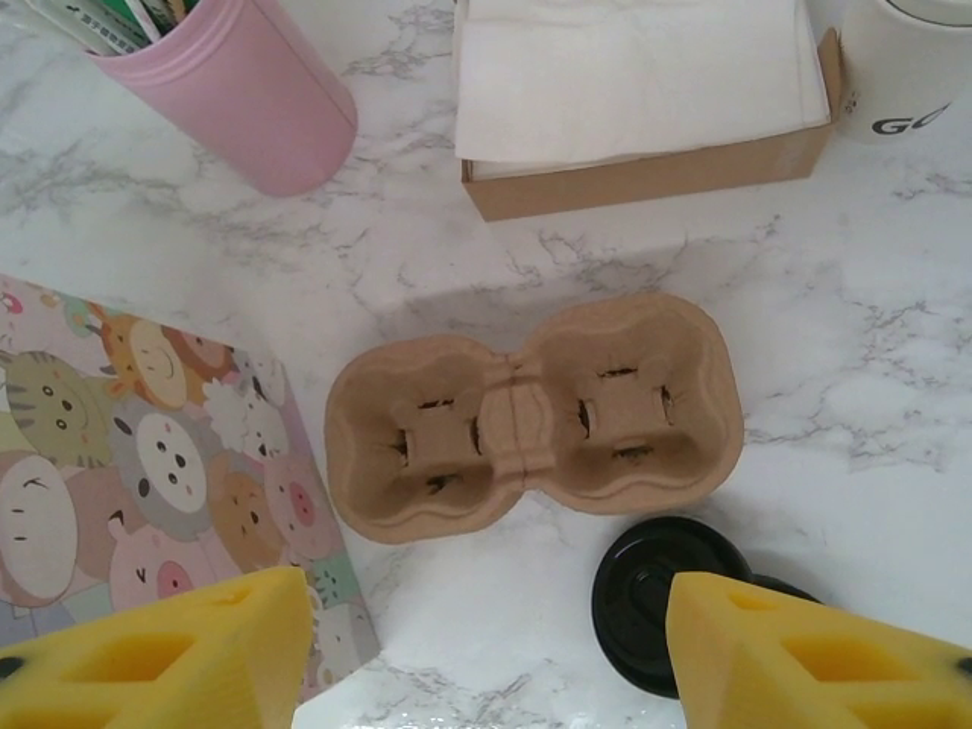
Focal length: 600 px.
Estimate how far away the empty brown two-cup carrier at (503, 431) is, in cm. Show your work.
True span ≈ 21.3 cm
Opposite edges: (328, 467), (736, 384)
Span in the image = √((736 - 328)² + (467 - 384)²) = 416 px
Distance = focal length × true span / span in the image = 600 × 21.3 / 416 = 30.7 cm
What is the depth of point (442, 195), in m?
0.424
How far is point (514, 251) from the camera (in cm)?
40.3
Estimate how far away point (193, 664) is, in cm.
6.3
